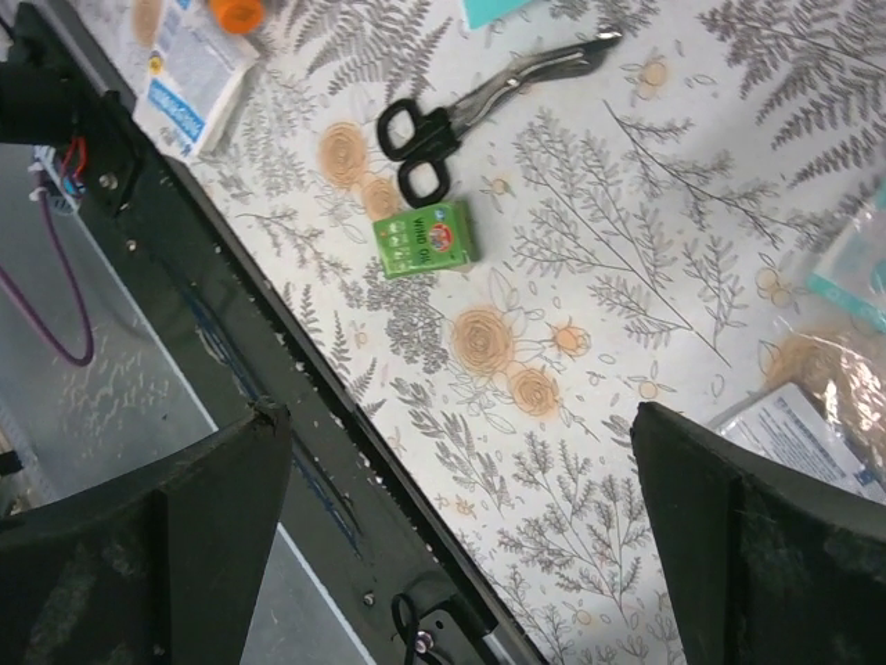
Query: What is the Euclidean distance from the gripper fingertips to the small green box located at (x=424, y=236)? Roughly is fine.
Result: 20 centimetres
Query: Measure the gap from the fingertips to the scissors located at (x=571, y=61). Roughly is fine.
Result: 21 centimetres
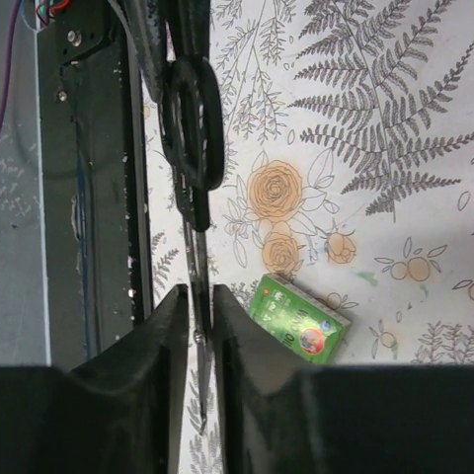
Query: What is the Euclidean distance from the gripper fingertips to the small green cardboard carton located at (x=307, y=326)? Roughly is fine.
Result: 12 centimetres
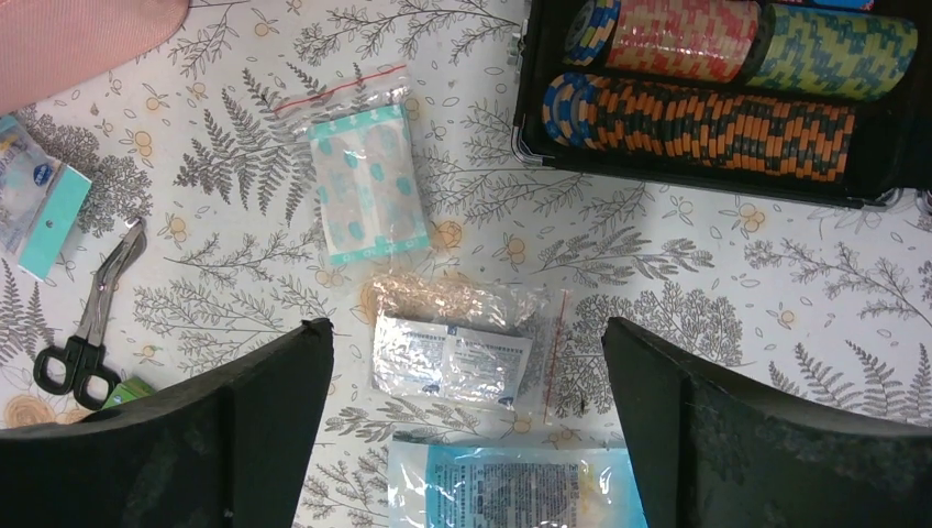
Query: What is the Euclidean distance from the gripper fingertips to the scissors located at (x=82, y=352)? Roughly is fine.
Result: 33 centimetres
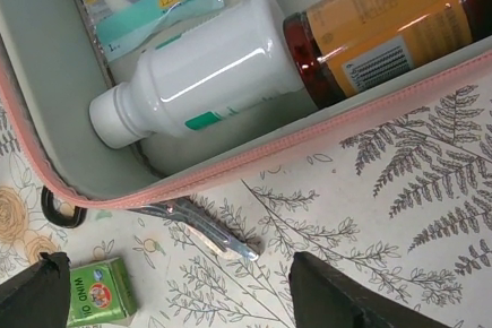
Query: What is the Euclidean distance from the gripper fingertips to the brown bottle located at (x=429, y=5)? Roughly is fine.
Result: 13 centimetres
